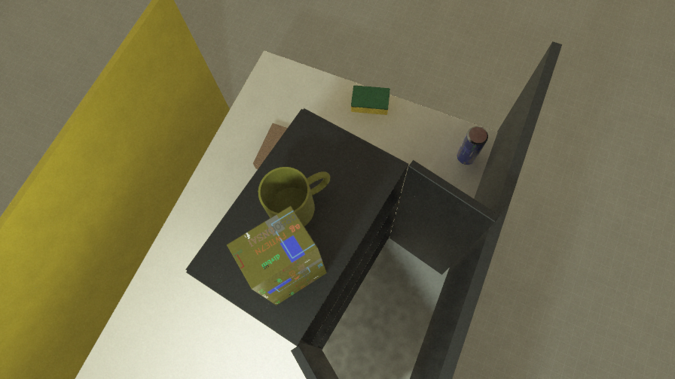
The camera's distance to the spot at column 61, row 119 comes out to 2.19 m.
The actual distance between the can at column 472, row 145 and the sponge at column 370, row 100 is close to 0.32 m.
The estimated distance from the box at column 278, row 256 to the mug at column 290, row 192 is 0.22 m.
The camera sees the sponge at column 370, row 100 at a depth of 1.32 m.
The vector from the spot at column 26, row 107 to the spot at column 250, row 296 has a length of 2.11 m.
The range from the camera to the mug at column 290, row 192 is 0.75 m.
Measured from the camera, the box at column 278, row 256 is 0.54 m away.
